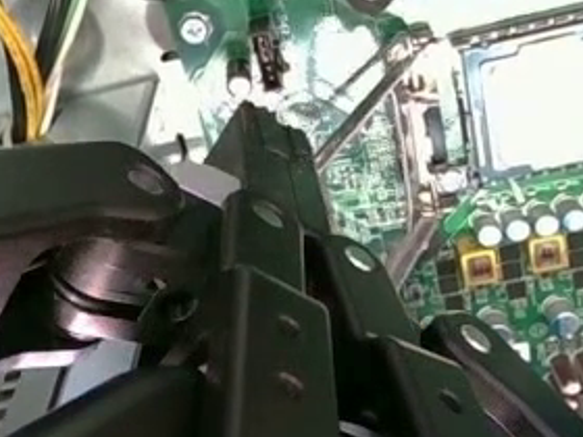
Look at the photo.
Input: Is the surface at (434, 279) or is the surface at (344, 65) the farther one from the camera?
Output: surface at (434, 279)
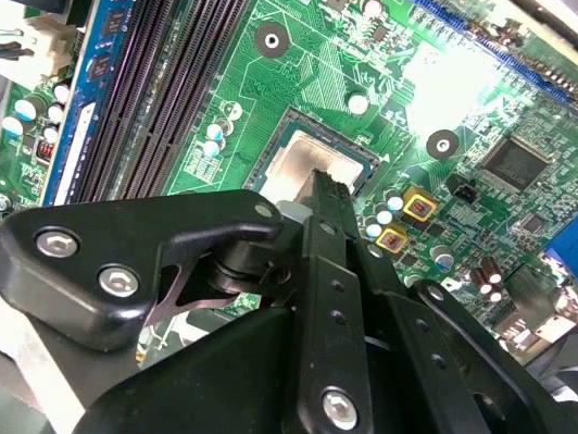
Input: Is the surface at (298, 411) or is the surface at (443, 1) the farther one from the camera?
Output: surface at (443, 1)
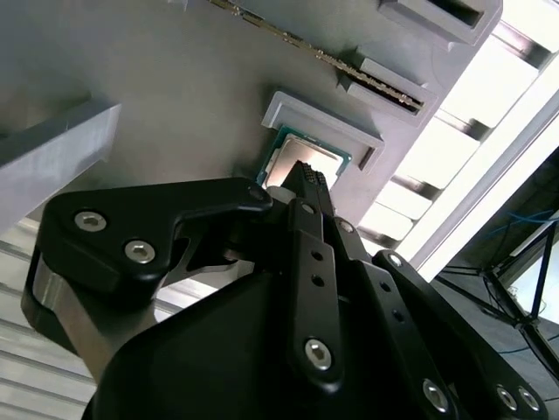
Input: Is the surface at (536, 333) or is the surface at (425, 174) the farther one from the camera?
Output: surface at (536, 333)
